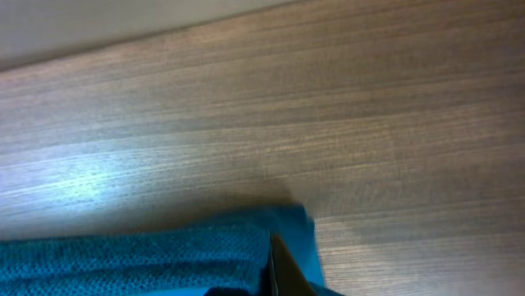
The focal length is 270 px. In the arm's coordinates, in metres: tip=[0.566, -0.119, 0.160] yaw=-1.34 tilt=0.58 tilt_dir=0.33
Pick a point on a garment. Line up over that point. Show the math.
Garment: at (199, 257)
Where the gripper would land: (271, 209)
Error right in the image ≈ -0.014 m
Error up in the image ≈ 0.002 m
Image right, in the arm's axes = (cos(yaw), sin(yaw)) = (cos(-1.34), sin(-1.34)) = (0.229, -0.973)
Image up, in the arm's axes = (-sin(yaw), cos(yaw)) = (0.973, 0.229)
Move = error right × image right + error up × image up = -0.014 × (0.229, -0.973) + 0.002 × (0.973, 0.229) = (-0.001, 0.014) m
New position = tip + move = (0.566, -0.119) + (-0.001, 0.014) = (0.565, -0.105) m
Length of the move = √((-0.001)² + 0.014²) = 0.014 m
Lined up to begin with (within 0.02 m)? 0.014 < 0.02, so yes
